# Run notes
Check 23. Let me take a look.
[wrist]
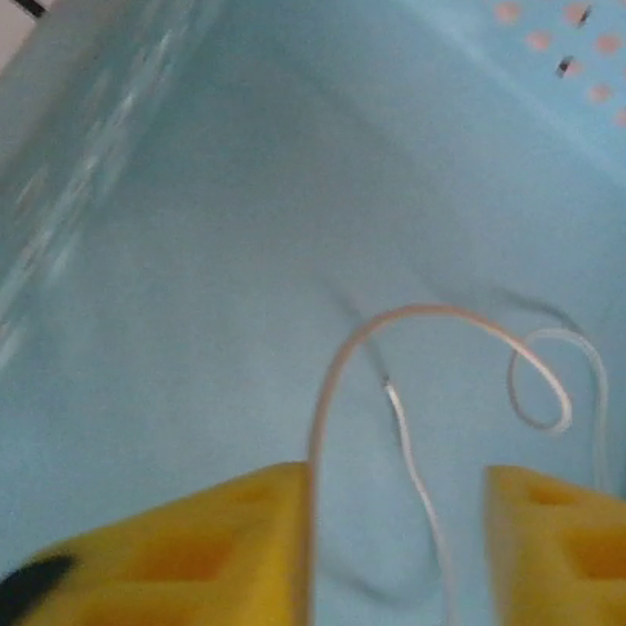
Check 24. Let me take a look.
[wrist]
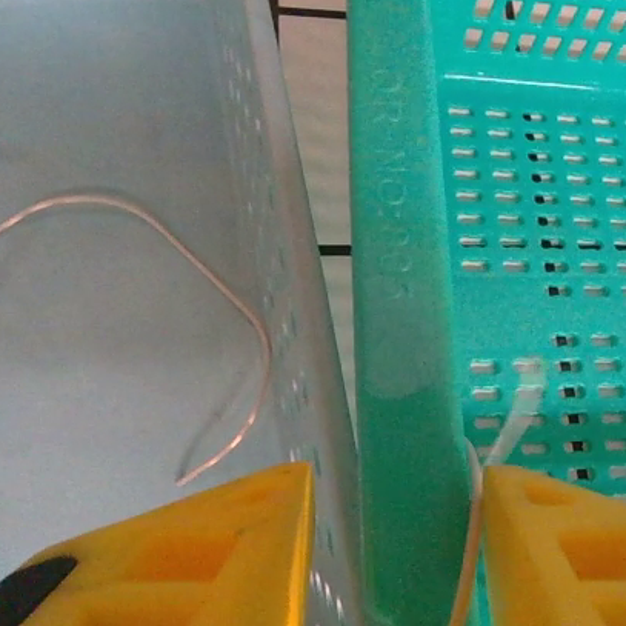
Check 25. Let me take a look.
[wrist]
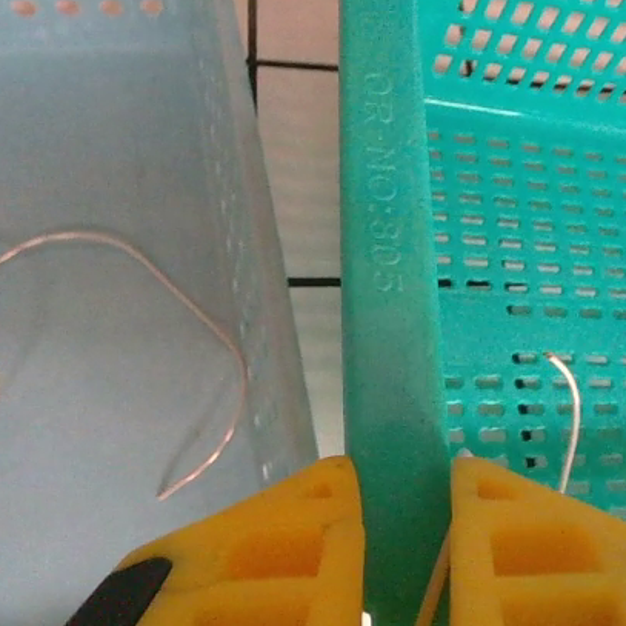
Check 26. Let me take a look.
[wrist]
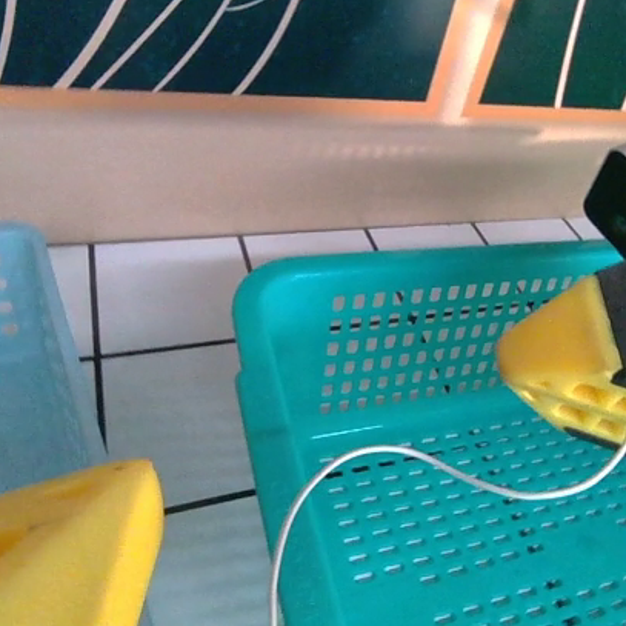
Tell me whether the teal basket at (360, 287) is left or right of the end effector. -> left
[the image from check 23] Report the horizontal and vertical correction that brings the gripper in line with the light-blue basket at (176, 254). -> left by 5.2 centimeters, up by 1.2 centimeters
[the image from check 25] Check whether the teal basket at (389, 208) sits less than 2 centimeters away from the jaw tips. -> no
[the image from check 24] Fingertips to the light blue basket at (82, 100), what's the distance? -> 18.0 centimeters
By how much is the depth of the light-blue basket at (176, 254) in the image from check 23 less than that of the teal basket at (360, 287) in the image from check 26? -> 14.8 centimeters
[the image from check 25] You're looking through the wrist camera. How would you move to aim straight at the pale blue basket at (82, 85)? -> left by 12.0 centimeters, up by 3.3 centimeters
